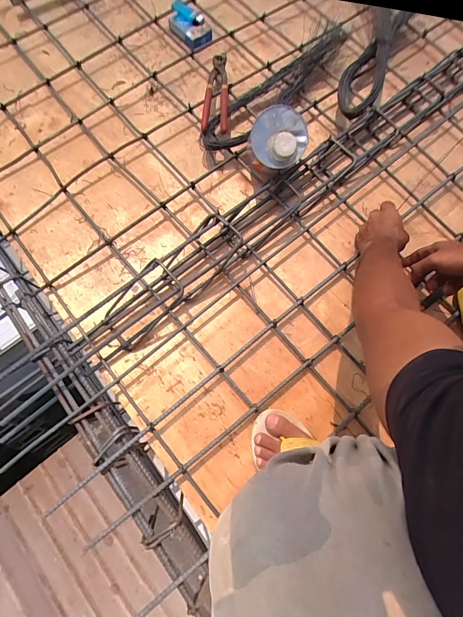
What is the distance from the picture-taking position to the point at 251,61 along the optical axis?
726 millimetres

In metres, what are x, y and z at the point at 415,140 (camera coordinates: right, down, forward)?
(0.391, -0.357, 0.700)

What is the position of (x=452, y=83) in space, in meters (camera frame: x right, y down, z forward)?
(0.487, -0.495, 0.726)

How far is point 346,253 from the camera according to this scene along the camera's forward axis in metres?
0.639

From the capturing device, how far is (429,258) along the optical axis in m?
0.495

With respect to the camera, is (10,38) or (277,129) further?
(10,38)

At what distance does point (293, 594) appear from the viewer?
0.387ft

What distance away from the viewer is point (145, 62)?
79.4 cm

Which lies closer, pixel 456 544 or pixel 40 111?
pixel 456 544

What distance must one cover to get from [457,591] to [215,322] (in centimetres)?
51.7

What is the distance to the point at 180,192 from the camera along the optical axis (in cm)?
64.5

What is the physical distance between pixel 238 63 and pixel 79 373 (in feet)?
2.374

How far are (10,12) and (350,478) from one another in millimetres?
1216

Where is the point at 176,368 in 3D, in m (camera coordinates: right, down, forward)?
(-0.097, 0.105, 0.580)

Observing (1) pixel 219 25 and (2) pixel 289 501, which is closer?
(2) pixel 289 501

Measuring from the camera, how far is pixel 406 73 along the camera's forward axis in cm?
74.1

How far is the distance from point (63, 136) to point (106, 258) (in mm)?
301

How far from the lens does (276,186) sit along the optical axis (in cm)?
65.3

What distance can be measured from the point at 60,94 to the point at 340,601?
96.5 centimetres

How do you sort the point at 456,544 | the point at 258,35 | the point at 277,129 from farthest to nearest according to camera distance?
the point at 258,35 → the point at 277,129 → the point at 456,544

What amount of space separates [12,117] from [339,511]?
0.942 meters

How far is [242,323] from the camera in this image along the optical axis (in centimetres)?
59.9

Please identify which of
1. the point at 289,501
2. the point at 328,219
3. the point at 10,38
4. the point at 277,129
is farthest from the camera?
the point at 10,38
